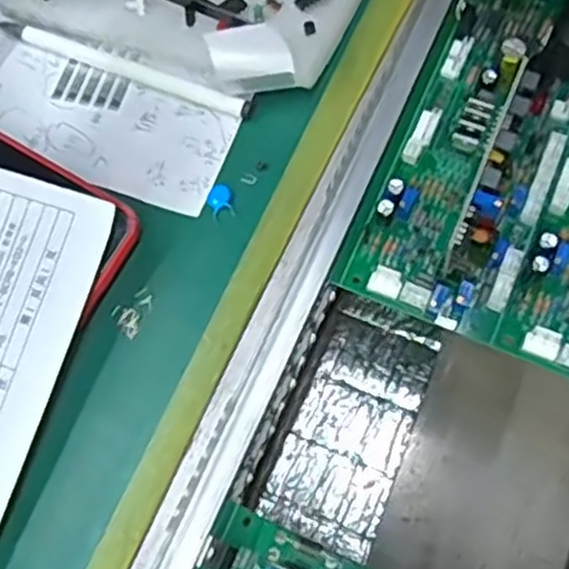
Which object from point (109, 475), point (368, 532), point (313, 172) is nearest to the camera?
point (109, 475)

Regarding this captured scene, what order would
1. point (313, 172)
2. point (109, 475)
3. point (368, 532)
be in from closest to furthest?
1. point (109, 475)
2. point (313, 172)
3. point (368, 532)

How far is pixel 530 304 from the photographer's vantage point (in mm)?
288

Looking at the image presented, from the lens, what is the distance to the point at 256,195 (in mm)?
296

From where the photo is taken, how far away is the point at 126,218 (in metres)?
0.289

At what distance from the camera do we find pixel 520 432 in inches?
15.13

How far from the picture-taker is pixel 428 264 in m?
0.295

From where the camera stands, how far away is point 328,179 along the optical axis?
0.961ft

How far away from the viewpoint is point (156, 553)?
0.839 ft

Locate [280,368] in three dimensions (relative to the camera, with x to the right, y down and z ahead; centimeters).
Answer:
(-0.2, 3.2, 28.7)

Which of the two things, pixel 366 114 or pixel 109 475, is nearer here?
pixel 109 475

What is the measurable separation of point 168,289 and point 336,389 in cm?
12.7

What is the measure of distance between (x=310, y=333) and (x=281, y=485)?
0.106 m

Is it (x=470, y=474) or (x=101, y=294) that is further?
(x=470, y=474)

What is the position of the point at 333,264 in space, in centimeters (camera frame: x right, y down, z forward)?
(1.9, -0.8, 30.0)

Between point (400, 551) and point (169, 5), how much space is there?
0.270 m

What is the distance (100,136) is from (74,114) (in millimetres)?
18

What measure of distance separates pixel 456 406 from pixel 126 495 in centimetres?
19.2

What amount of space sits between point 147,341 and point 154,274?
0.028m

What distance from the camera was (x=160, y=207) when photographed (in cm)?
30.2

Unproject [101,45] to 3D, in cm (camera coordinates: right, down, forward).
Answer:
(-8.1, -10.7, 32.8)

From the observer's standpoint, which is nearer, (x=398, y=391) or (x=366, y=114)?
(x=366, y=114)

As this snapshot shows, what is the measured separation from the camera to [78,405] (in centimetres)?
27.3
